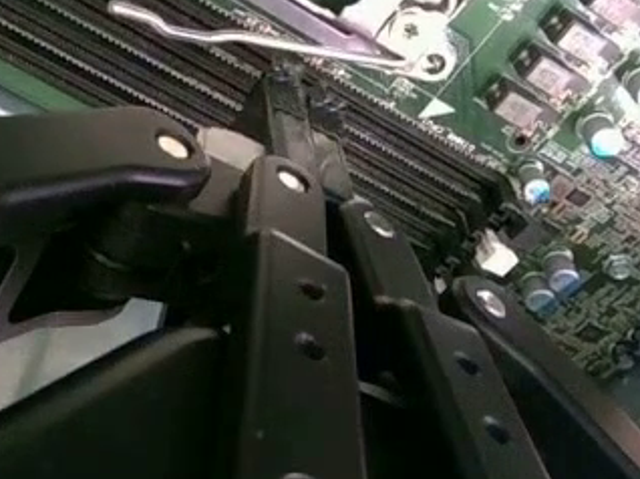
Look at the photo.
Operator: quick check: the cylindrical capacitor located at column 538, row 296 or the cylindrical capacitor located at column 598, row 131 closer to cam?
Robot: The cylindrical capacitor located at column 598, row 131.
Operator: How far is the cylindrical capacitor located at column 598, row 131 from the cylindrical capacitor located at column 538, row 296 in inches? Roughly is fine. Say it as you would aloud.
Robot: Two inches.
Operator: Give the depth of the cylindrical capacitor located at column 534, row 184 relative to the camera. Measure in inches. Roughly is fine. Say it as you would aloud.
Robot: Eight inches.
